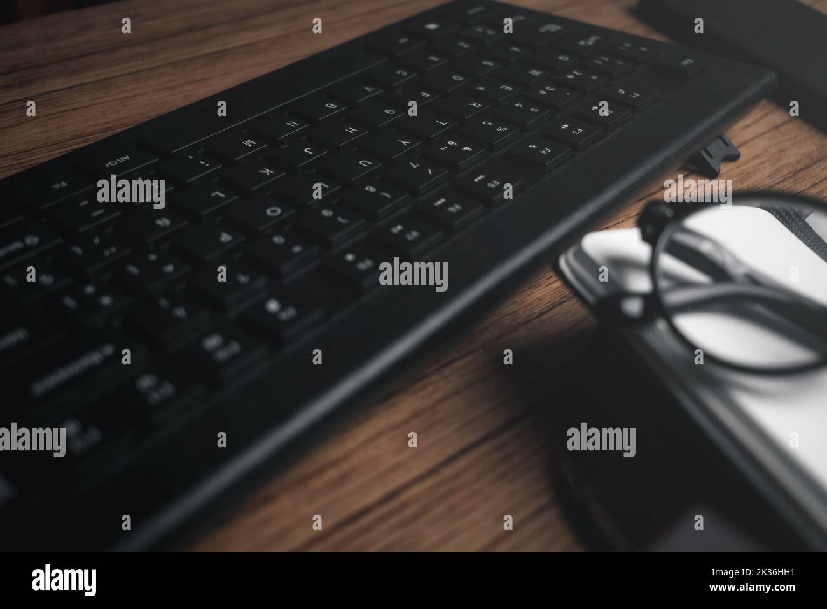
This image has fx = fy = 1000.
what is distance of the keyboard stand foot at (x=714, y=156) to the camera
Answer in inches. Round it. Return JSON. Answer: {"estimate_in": 16}
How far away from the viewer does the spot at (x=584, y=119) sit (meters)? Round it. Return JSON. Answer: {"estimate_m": 0.37}
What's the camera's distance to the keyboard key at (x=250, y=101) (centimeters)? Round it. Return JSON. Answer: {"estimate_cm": 38}
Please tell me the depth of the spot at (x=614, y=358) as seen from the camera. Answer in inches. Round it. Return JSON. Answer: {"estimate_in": 12}
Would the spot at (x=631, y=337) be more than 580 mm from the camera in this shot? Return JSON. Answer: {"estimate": false}
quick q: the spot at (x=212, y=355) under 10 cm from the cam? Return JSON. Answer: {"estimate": false}
